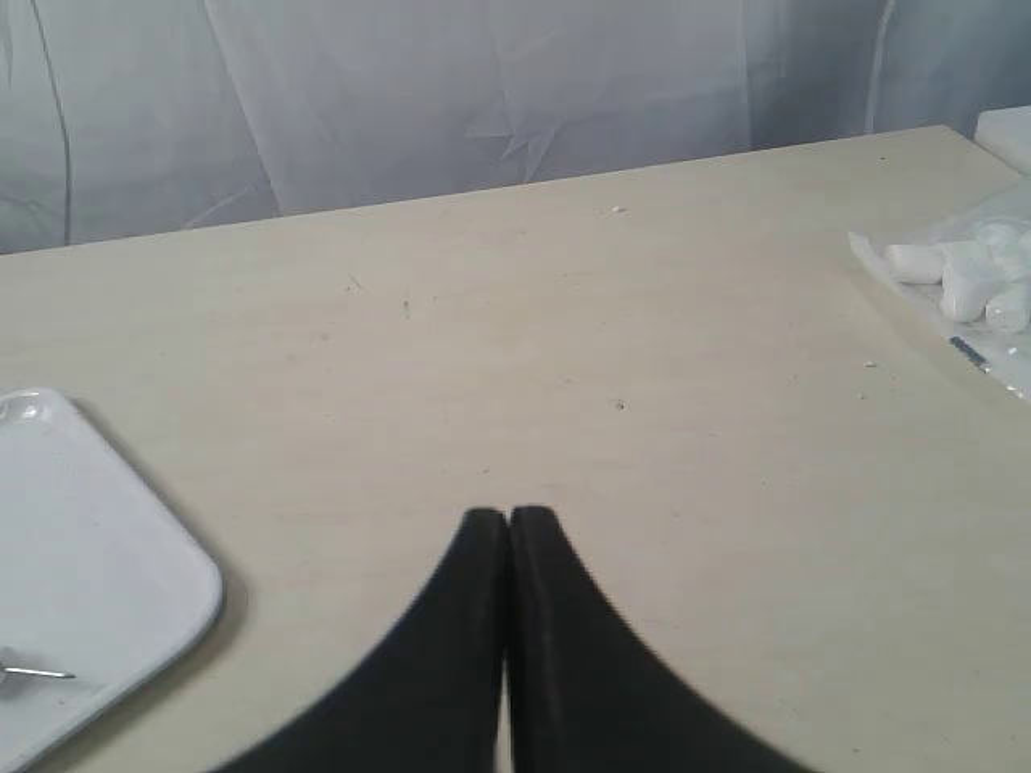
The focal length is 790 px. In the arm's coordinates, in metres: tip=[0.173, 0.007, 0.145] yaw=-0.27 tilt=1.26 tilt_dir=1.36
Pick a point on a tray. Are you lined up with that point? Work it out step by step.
Tray: at (97, 548)
Going straight down, the gripper lands: below the picture
Offset right in the picture: about -0.222 m
Offset up in the picture: about 0.160 m
Picture right, in the arm's axes = (cos(yaw), sin(yaw)) = (cos(-0.27), sin(-0.27)) = (0.964, -0.267)
Picture up, in the arm's axes = (-sin(yaw), cos(yaw)) = (0.267, 0.964)
Move = offset right * picture right + offset up * picture up = -0.222 * (0.964, -0.267) + 0.160 * (0.267, 0.964) = (-0.171, 0.214) m
New position = tip + move = (0.173, 0.007) + (-0.171, 0.214) = (0.002, 0.221) m
Length of the move = sqrt((-0.171)^2 + 0.214^2) = 0.274 m
Lined up (within 0.02 m)? 0.274 >= 0.02, so no
